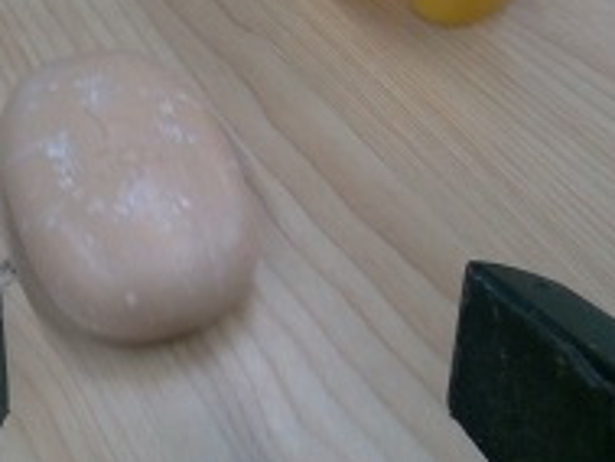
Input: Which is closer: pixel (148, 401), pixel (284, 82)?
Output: Pixel (148, 401).
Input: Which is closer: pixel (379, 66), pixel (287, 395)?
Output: Pixel (287, 395).
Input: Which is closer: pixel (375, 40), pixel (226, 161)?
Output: Pixel (226, 161).
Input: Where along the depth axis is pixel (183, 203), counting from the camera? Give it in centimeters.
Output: 16.4 centimetres.
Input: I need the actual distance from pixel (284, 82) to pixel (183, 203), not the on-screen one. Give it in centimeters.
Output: 7.9 centimetres.
